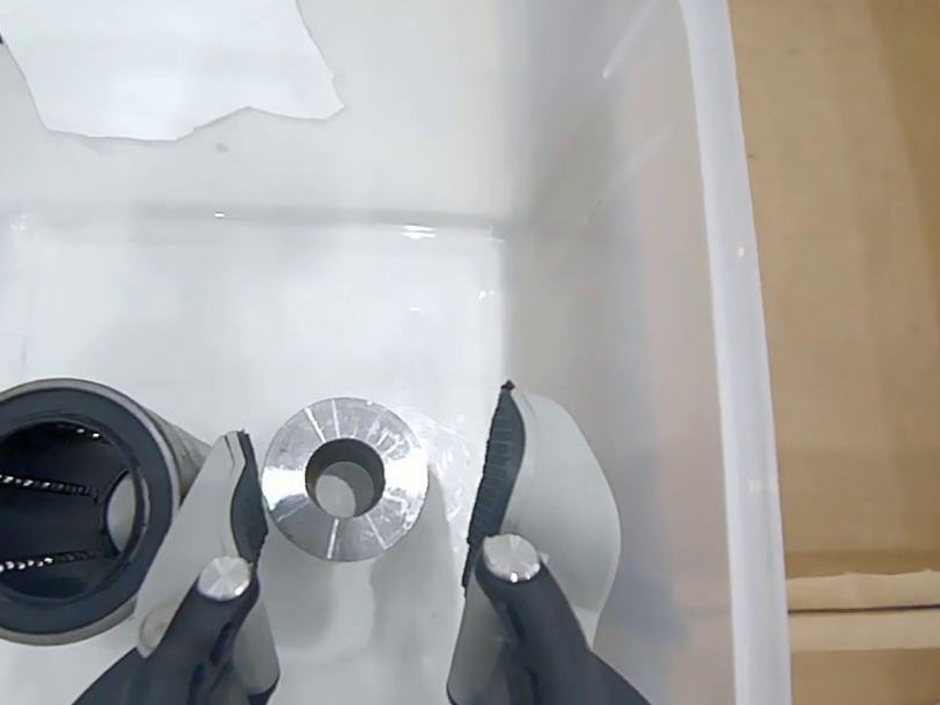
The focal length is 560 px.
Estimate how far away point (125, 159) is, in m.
0.165
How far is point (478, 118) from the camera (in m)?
0.148
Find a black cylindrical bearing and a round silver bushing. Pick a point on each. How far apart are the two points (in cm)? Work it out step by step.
Black cylindrical bearing: pixel (53, 495), depth ≈ 13.6 cm
Round silver bushing: pixel (344, 482), depth ≈ 13.9 cm
Difference across the image ≈ 7.2 cm
Depth difference = 13.9 - 13.6 = 0.3 cm
Total distance = sqrt(difference across the image^2 + depth difference^2) = sqrt(7.2^2 + 0.3^2) = 7.2 cm
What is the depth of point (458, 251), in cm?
19.3
